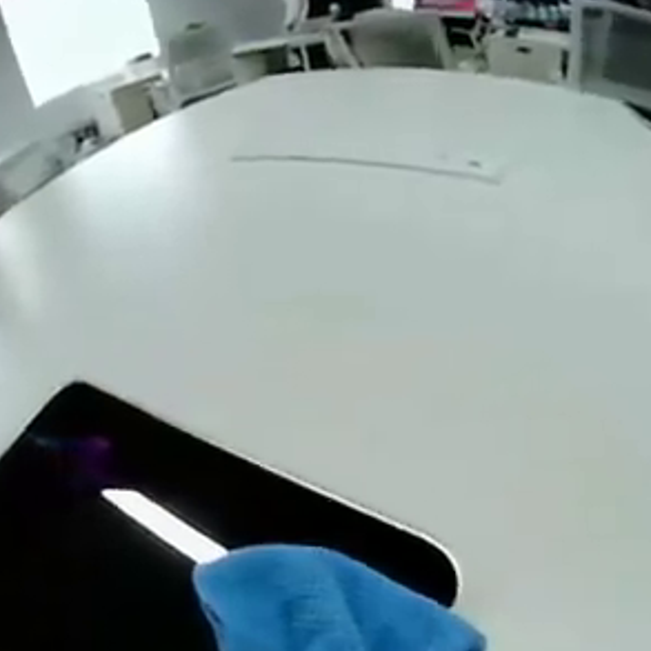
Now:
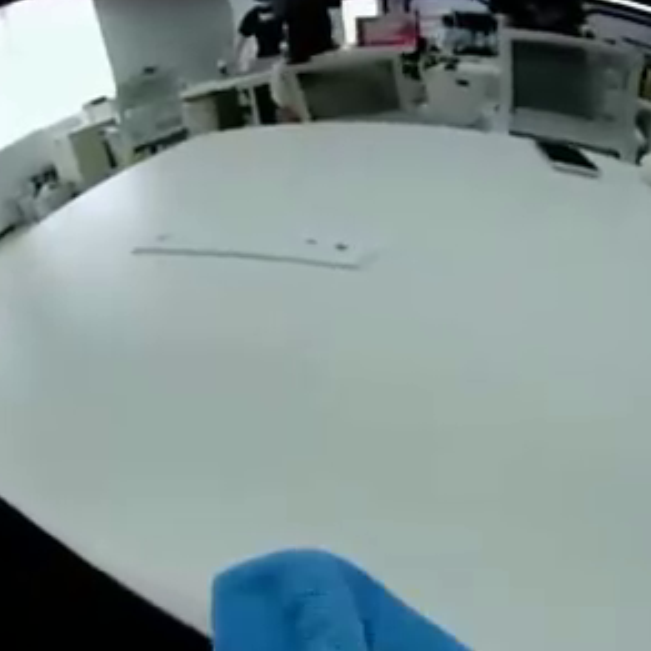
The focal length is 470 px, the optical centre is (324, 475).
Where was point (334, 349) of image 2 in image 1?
[492, 253]
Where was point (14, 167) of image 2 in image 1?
[54, 123]
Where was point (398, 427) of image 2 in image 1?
[584, 334]
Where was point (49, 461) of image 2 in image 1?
[144, 354]
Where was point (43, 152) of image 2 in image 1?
[84, 107]
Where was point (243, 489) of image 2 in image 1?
[422, 383]
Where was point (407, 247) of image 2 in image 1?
[535, 174]
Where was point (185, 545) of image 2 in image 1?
[354, 445]
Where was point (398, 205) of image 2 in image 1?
[511, 138]
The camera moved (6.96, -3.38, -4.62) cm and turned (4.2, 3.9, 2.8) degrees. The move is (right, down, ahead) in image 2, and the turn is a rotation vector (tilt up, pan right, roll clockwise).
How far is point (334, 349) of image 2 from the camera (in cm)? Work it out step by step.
Match in image 1: (492, 253)
Lens distortion: too large to triangulate
Depth ≈ 30.6 cm
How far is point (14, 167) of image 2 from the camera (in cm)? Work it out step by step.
Match in image 1: (54, 123)
Lens distortion: too large to triangulate
Depth ≈ 329.1 cm
